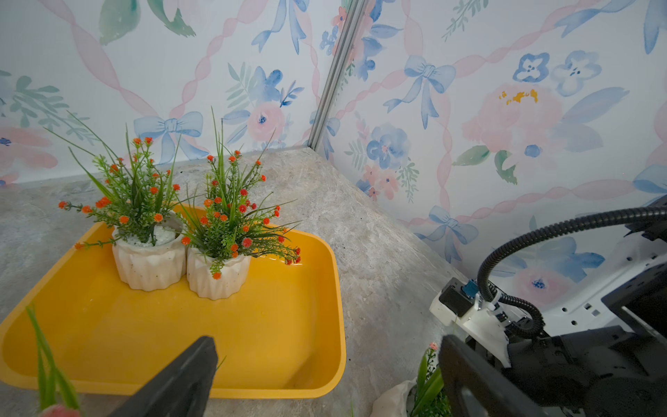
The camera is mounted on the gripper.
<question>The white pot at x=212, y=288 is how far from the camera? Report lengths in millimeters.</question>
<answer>Around 344 millimeters</answer>
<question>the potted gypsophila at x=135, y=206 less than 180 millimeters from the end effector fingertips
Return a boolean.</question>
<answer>False</answer>
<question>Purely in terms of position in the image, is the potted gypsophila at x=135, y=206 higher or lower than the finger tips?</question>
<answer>Higher</answer>
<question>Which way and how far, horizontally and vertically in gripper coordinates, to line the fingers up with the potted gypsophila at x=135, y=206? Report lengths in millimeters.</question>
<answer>Left 235 millimeters, down 34 millimeters</answer>
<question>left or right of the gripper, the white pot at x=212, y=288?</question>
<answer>Left</answer>
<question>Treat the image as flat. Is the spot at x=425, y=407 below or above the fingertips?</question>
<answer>Below</answer>
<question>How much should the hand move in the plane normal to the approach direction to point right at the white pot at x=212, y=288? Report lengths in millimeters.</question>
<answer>Left 172 millimeters, down 161 millimeters</answer>
